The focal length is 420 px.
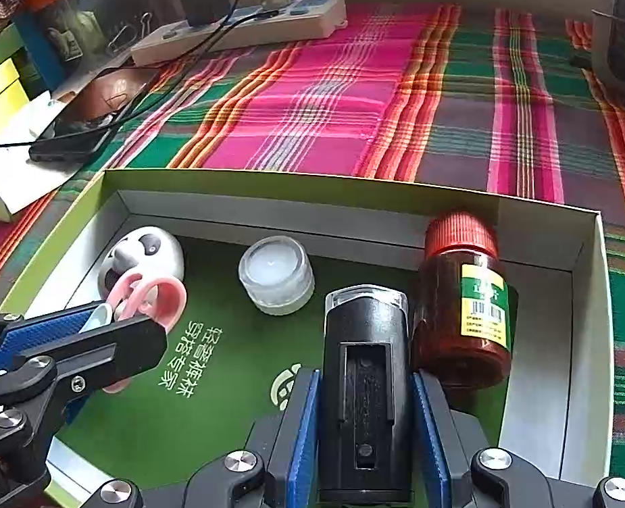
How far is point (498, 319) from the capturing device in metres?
0.110

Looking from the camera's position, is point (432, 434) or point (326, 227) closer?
point (432, 434)

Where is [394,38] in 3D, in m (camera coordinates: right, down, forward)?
(0.069, -0.194, 0.333)

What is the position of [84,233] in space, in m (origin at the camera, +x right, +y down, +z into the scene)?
(-0.126, -0.013, 0.204)

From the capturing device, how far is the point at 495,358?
0.105 metres

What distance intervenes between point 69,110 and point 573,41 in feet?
1.568

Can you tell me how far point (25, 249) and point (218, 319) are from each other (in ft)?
0.631

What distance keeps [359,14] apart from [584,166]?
318 millimetres

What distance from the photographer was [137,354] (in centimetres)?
12.6

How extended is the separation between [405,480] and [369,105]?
225 millimetres

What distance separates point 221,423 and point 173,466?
25 mm

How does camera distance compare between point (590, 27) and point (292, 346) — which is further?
point (590, 27)

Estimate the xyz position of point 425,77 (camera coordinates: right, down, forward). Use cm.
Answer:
(7.7, -12.7, 27.0)

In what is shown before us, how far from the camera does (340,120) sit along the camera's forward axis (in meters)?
0.253

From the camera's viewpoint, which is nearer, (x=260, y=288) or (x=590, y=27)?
(x=260, y=288)

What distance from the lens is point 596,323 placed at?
104 mm

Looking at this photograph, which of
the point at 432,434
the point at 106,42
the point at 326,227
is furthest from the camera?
the point at 106,42

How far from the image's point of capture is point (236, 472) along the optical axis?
75mm

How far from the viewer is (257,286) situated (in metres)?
0.155

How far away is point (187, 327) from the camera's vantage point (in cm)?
17.0

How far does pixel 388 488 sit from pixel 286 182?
12.1 cm

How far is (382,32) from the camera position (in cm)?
35.0

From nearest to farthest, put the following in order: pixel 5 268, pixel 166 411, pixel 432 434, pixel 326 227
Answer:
1. pixel 432 434
2. pixel 166 411
3. pixel 326 227
4. pixel 5 268
